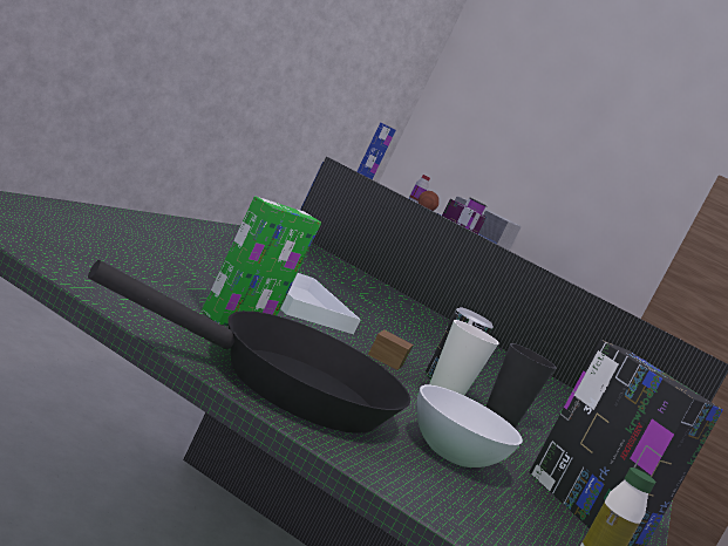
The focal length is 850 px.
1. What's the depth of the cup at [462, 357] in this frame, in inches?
49.6
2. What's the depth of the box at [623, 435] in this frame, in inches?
40.2
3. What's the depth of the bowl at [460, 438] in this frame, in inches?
38.6
